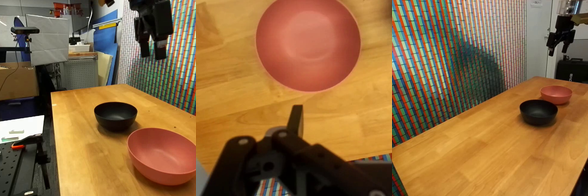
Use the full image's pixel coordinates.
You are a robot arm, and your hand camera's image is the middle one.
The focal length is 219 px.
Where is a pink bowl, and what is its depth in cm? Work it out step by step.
Location: (308, 40)
Endpoints: (266, 69), (350, 13)
Apparent size = sqrt((350 - 266)^2 + (69 - 13)^2) = 101 px
Real size ≈ 17.3 cm
Distance from the camera = focal length * real size / apparent size = 219 * 17.3 / 101 = 37.5 cm
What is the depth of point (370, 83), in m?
0.459
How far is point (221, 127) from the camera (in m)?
0.528
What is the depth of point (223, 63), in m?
0.444
